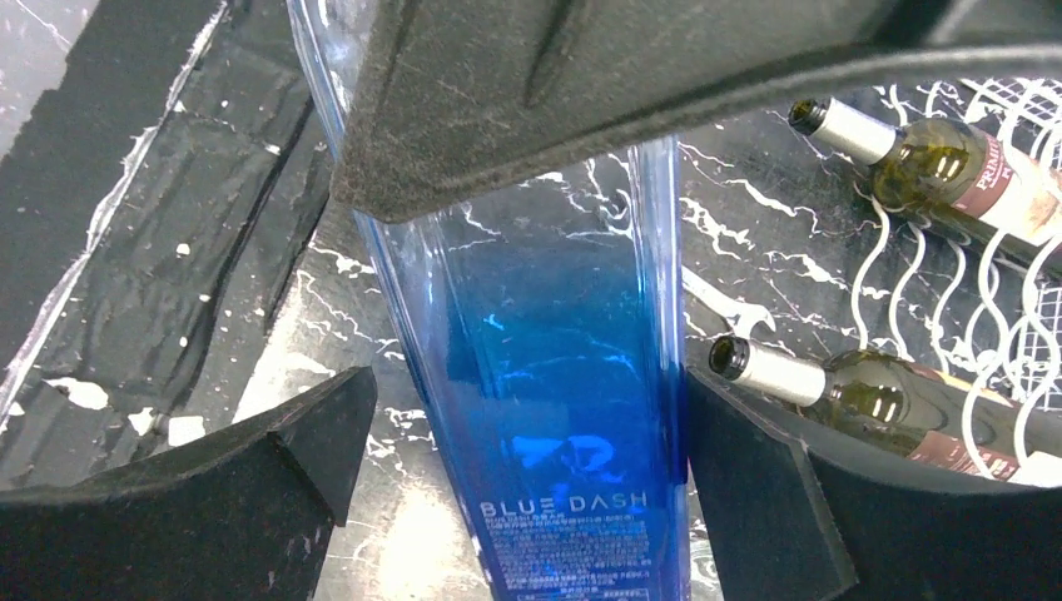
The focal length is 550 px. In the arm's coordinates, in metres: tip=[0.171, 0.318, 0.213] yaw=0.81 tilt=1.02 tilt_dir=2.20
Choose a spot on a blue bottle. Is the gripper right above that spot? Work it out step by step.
Blue bottle: at (529, 276)
Going straight down, the gripper lands at: (525, 375)
Error right in the image: about -0.011 m
Error up in the image: about 0.020 m
Image right, in the arm's axes = (cos(yaw), sin(yaw)) = (cos(0.81), sin(0.81)) = (0.689, 0.724)
Image up, in the arm's axes = (-sin(yaw), cos(yaw)) = (-0.724, 0.689)
Move = error right * image right + error up * image up = -0.011 * (0.689, 0.724) + 0.020 * (-0.724, 0.689) = (-0.022, 0.006) m
New position = tip + move = (0.171, 0.318) + (-0.022, 0.006) = (0.149, 0.324) m
Length of the move = sqrt((-0.022)^2 + 0.006^2) = 0.023 m
Lined up (within 0.02 m)? 0.023 >= 0.02, so no
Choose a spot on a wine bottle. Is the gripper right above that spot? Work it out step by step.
Wine bottle: at (872, 395)
Going straight down, the gripper lands at: (525, 375)
Error right in the image: about 0.266 m
Error up in the image: about -0.016 m
Image right, in the arm's axes = (cos(yaw), sin(yaw)) = (cos(0.81), sin(0.81)) = (0.689, 0.724)
Image up, in the arm's axes = (-sin(yaw), cos(yaw)) = (-0.724, 0.689)
Move = error right * image right + error up * image up = 0.266 * (0.689, 0.724) + (-0.016) * (-0.724, 0.689) = (0.195, 0.182) m
New position = tip + move = (0.171, 0.318) + (0.195, 0.182) = (0.366, 0.500) m
Length of the move = sqrt(0.195^2 + 0.182^2) = 0.267 m
Lined up (within 0.02 m)? 0.267 >= 0.02, so no
